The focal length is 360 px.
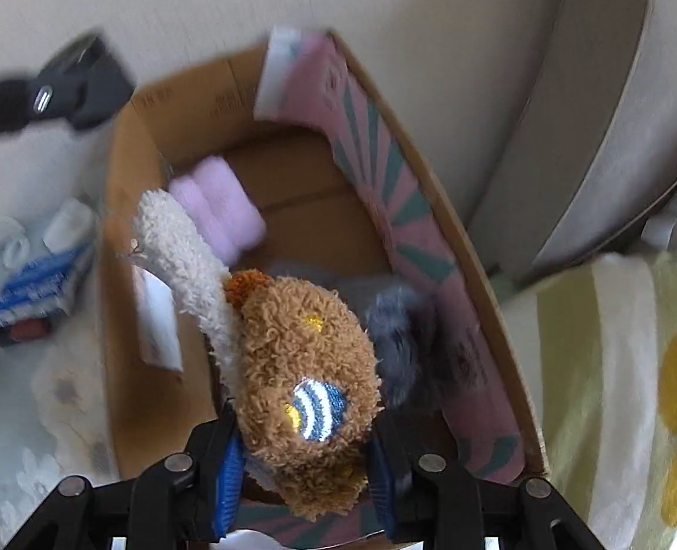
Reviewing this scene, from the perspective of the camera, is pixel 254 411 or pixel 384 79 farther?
pixel 384 79

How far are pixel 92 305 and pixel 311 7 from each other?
294 millimetres

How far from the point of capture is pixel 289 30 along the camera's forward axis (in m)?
0.23

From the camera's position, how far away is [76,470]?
0.20m

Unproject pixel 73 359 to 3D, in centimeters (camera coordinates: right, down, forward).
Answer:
(-21.4, 6.7, 23.4)

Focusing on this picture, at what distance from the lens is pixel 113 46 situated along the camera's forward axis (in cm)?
18.9

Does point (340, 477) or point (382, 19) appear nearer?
point (340, 477)

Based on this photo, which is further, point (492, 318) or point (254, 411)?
point (492, 318)

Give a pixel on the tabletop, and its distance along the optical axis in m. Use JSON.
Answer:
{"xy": [6, 430], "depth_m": 0.204}

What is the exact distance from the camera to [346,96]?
0.22m

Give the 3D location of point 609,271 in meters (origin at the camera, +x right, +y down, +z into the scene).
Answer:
(0.296, -0.010, 0.316)

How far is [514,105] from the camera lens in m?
0.34

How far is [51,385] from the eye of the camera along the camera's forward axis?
224 mm

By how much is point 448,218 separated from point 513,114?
287mm

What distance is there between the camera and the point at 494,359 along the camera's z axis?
0.14 m

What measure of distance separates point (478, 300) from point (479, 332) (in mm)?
14

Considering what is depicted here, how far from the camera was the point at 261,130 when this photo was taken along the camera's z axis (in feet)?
0.96

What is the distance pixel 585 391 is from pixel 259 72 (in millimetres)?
408
